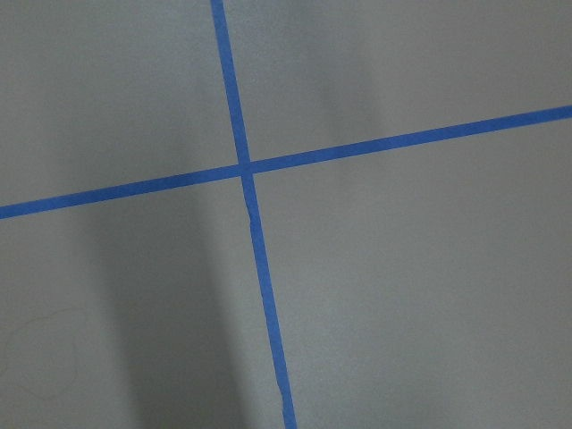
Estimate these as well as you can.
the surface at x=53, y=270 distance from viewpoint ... 344 mm
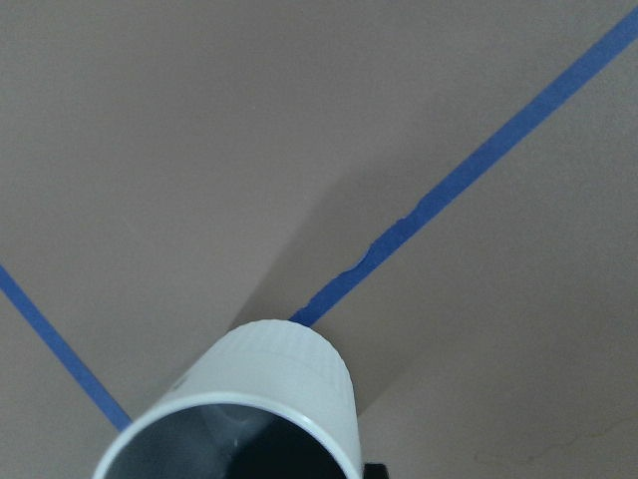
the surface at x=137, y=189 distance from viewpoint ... 239 mm
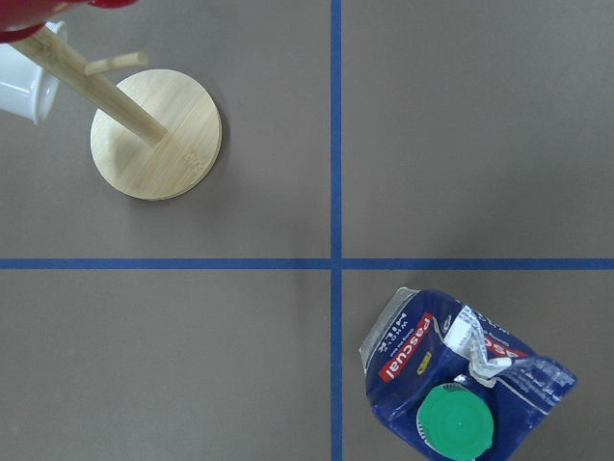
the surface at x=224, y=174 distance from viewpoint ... 429 mm
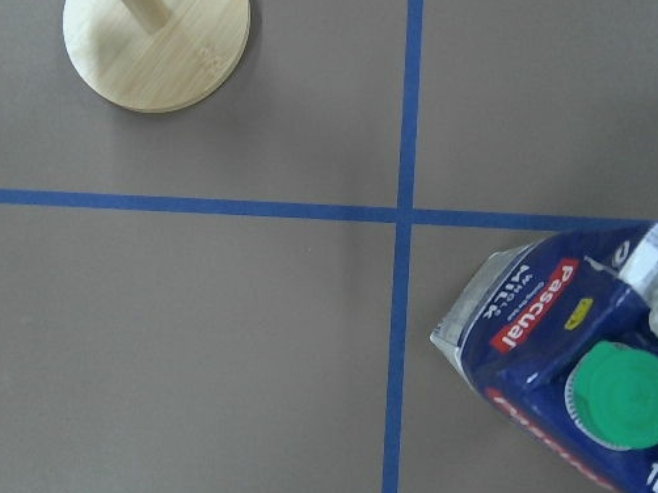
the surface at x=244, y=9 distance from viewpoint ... 401 mm
